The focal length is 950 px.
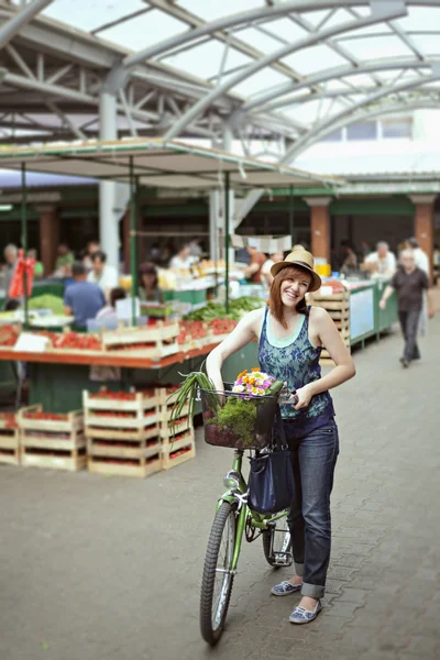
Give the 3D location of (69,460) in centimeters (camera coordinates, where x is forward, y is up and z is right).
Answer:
(775, -106, -123)

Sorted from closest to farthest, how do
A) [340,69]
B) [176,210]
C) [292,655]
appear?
[292,655] < [340,69] < [176,210]

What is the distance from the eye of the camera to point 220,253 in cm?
1355

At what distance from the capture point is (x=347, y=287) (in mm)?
13438

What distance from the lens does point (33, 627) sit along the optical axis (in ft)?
15.2

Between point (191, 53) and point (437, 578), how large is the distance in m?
17.8

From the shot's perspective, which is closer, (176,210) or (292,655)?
(292,655)

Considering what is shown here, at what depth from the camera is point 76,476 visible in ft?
24.9

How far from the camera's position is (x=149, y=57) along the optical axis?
19219 millimetres

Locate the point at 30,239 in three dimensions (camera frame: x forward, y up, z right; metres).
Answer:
(30.98, 2.96, -6.19)

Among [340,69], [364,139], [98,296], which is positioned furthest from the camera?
[364,139]

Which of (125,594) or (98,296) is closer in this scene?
(125,594)

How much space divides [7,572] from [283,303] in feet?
7.66

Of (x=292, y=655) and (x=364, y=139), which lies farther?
(x=364, y=139)

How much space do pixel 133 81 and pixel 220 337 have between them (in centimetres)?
1425

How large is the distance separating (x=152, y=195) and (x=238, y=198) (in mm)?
11425

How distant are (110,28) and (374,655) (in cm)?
1572

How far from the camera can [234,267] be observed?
1539 centimetres

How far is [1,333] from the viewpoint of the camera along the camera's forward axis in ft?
28.6

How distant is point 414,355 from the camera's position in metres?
14.1

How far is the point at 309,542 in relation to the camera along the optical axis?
456 cm

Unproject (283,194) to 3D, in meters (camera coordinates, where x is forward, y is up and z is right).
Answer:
(16.42, 2.35, 1.09)

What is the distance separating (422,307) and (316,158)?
18195 millimetres
